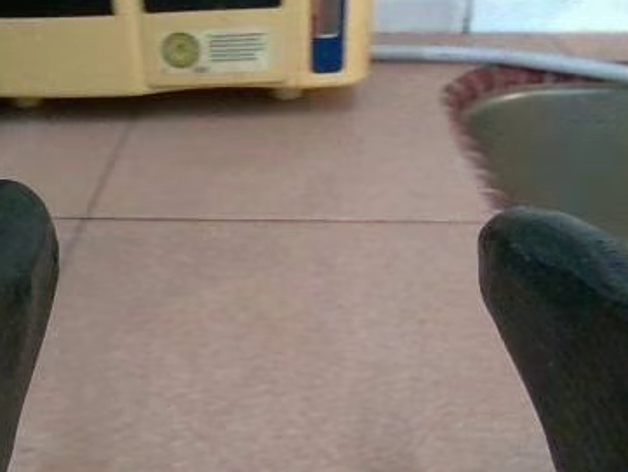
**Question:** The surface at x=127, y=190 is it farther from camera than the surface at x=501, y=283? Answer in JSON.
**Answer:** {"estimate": true}

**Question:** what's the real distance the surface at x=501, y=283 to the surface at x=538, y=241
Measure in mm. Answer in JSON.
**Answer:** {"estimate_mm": 8}

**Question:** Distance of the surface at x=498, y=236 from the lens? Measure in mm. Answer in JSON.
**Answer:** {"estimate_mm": 104}

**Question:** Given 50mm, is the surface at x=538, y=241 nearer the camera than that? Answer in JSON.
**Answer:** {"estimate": false}

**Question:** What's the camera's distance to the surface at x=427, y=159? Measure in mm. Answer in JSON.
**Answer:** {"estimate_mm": 355}

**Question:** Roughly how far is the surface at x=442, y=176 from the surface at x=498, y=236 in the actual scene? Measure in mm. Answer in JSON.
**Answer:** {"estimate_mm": 239}

